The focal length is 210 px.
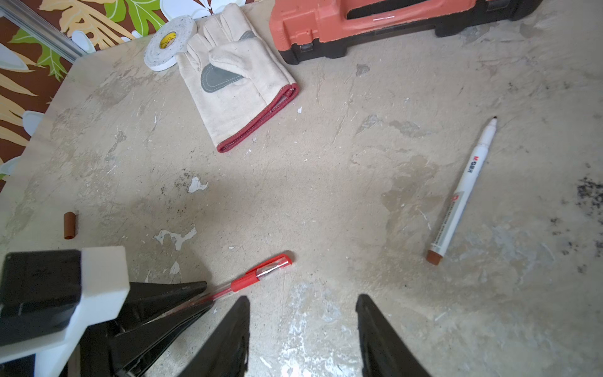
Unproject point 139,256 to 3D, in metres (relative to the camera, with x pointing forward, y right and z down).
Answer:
(0.273, -0.207, 0.082)

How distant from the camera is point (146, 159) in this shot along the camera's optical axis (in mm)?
331

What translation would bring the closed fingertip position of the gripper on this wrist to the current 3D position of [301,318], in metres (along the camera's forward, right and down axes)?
(0.092, 0.000, 0.057)

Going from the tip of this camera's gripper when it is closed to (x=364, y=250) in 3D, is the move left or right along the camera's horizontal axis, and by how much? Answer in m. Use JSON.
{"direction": "right", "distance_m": 0.057}

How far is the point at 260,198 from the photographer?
240 millimetres

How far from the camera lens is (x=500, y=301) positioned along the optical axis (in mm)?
149

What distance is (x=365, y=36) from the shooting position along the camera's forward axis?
0.234m

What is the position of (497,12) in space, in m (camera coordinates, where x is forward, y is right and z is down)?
(0.201, 0.187, -0.156)

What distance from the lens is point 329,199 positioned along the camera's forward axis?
214 millimetres

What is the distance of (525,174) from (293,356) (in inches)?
9.20

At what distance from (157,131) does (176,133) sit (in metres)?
0.046

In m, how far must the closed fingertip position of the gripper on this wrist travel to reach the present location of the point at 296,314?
0.110

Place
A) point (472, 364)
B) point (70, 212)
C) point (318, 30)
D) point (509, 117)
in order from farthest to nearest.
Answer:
point (70, 212)
point (318, 30)
point (509, 117)
point (472, 364)

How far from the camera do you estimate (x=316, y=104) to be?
0.256 metres

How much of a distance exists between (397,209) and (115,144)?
0.463 metres

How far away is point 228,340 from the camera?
69 millimetres

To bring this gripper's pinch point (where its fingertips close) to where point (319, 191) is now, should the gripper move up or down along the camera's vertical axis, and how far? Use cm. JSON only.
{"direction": "up", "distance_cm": 4.7}

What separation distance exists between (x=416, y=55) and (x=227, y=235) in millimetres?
281

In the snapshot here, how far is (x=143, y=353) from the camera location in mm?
158

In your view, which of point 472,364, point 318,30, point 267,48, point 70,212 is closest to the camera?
point 472,364

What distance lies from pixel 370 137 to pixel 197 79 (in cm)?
28.2

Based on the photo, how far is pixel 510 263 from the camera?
0.502 feet

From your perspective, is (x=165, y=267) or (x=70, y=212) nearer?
(x=165, y=267)

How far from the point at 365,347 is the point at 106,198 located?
417 mm

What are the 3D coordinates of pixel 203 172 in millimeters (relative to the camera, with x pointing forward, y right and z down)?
(282, -128, -19)

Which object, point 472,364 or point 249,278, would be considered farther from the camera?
point 249,278
